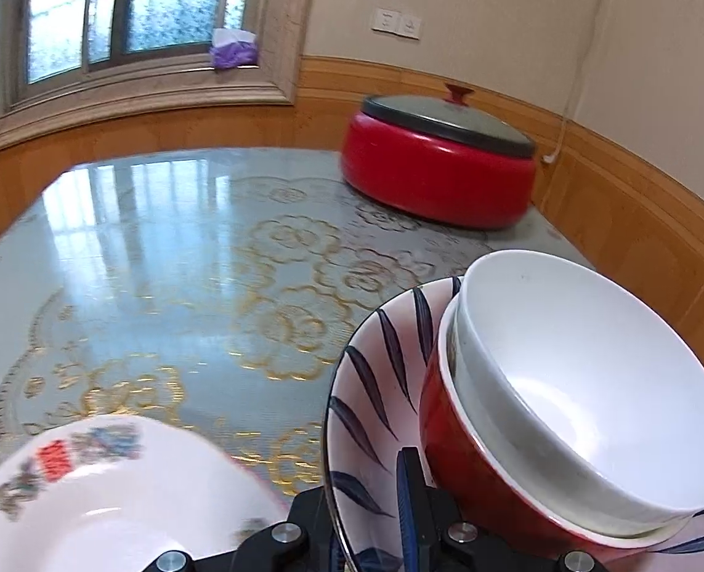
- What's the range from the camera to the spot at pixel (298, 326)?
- 32.2 cm
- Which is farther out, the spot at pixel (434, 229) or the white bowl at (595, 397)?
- the spot at pixel (434, 229)
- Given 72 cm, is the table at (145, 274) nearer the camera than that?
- yes
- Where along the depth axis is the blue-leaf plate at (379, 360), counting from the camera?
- 12.7 cm
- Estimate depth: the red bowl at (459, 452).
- 9.0 cm
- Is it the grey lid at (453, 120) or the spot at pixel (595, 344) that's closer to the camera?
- the spot at pixel (595, 344)
